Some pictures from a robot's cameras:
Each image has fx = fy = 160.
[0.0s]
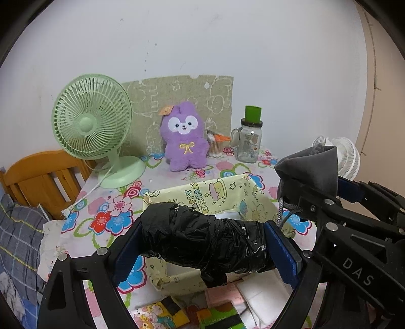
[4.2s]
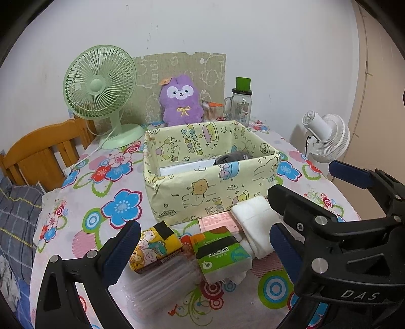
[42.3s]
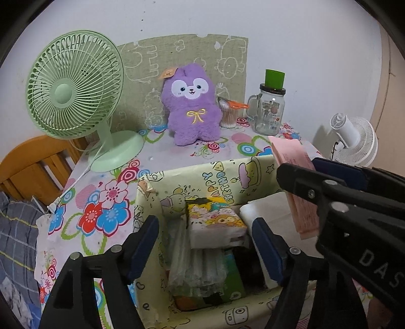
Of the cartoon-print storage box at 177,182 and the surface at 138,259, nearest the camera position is the surface at 138,259.
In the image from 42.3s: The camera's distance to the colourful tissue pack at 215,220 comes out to 14.5 cm.
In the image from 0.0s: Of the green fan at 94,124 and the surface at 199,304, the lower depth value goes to the surface at 199,304.
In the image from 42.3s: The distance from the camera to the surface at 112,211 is 24.2 cm.
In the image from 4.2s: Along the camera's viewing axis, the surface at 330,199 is 26.6 cm out.
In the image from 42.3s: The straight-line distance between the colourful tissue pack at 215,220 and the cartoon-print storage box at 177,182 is 6.0 cm.
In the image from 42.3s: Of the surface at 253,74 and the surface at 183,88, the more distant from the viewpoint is the surface at 253,74.
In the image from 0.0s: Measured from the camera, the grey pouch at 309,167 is 9.8 cm away.
